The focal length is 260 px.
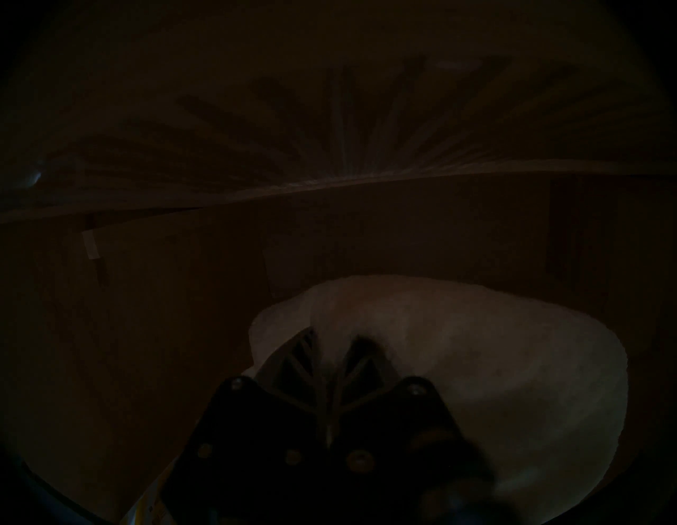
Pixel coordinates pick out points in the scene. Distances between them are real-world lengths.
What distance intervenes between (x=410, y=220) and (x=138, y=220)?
0.848 ft

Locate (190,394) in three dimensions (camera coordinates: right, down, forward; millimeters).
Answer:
(-103, 95, 168)

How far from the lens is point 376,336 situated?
0.108 m

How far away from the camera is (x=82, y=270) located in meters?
0.101

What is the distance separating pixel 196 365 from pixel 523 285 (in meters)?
0.352

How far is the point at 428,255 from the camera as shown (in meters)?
0.305

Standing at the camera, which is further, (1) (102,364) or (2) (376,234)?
(2) (376,234)

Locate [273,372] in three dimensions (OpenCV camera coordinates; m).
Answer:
(-0.021, 0.038, 0.086)

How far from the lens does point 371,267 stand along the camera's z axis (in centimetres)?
31.5

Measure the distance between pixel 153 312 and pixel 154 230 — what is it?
5.1cm

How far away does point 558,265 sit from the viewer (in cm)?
27.4

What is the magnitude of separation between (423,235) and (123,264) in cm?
28.2

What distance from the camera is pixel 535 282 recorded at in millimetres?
288

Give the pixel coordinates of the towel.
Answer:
(476,367)

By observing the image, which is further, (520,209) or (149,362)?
(520,209)

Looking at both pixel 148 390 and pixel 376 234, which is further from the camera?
pixel 376 234

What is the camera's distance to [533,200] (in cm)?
27.8

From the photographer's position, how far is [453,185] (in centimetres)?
28.1
